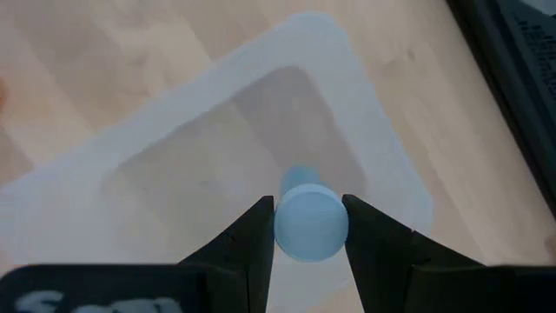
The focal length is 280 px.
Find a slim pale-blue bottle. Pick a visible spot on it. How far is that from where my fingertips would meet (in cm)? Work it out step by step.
Where the fingertips would meet: at (306, 205), depth ≈ 10.9 cm
Slim pale-blue bottle: at (310, 221), depth ≈ 9.4 cm
Ahead = object depth - fingertip depth = 9.4 - 10.9 = -1.5 cm
Right of the fingertips ≈ 0.0 cm
Down from the fingertips ≈ 0.3 cm
Straight-line distance = √(ahead² + right² + down²) = √((-1.5)² + 0.0² + 0.3²) = 1.5 cm
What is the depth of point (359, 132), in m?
0.199
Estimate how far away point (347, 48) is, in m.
0.193
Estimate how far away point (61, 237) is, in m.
0.196
